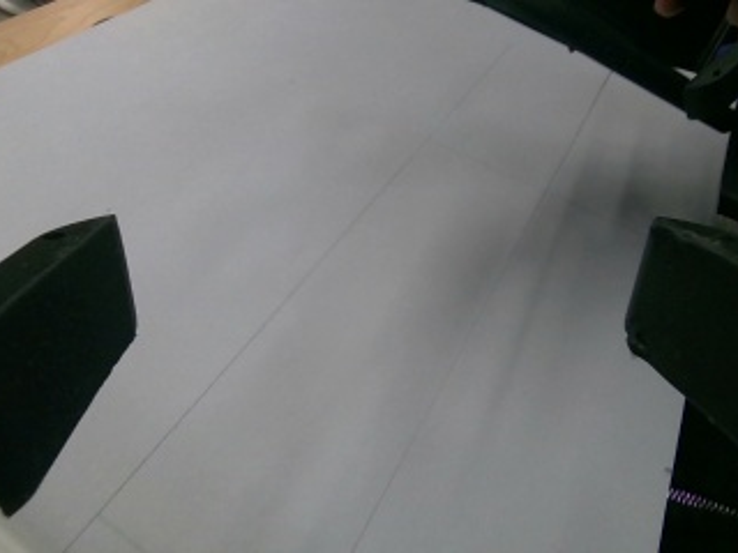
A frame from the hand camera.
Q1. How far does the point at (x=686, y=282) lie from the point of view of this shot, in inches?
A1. 3.1 in

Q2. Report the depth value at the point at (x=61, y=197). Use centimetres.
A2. 29.0 cm

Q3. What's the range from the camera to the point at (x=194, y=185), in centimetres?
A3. 31.0 cm

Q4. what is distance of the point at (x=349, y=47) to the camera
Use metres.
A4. 0.439 m

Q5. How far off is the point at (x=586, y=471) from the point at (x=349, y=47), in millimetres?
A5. 377 mm

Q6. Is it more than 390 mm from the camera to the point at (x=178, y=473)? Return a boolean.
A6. False

